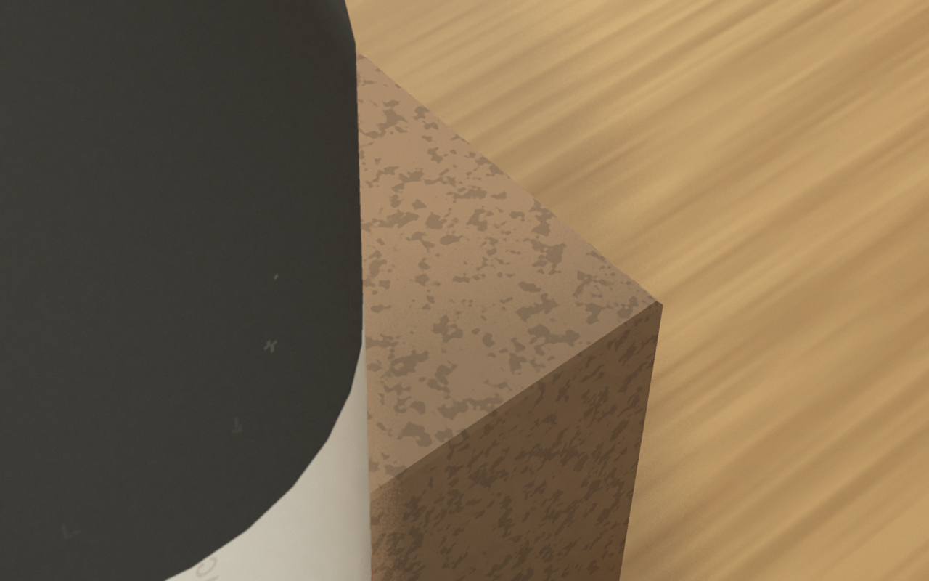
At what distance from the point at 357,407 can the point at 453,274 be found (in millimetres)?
93

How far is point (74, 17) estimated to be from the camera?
0.449ft

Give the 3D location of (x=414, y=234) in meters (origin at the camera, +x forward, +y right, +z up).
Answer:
(0.293, -0.008, 0.009)

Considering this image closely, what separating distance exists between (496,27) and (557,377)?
19.9cm

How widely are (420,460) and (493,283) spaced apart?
36 millimetres

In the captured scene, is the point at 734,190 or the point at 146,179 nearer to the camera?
the point at 146,179

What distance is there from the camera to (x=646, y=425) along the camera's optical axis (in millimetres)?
376

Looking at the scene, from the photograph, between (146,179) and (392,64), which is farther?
(392,64)

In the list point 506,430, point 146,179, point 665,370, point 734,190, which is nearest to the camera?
point 146,179

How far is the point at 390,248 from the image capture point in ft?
0.953

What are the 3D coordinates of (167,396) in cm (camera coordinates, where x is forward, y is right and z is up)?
(15.6, -2.5, -0.9)

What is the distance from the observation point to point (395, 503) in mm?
265

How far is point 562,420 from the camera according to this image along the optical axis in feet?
0.937

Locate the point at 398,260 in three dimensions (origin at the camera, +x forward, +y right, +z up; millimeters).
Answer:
(289, -10, 5)

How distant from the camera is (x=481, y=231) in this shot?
294mm

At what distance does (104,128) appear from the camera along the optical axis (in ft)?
0.462

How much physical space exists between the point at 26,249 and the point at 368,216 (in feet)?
0.510

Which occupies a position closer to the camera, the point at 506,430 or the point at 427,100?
the point at 506,430

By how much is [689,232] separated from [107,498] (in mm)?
267

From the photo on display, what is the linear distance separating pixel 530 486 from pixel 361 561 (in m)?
0.079

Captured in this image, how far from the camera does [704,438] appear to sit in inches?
14.73

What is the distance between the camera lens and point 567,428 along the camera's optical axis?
28.9 centimetres

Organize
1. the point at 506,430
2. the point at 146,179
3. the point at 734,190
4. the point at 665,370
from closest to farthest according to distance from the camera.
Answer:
the point at 146,179 → the point at 506,430 → the point at 665,370 → the point at 734,190
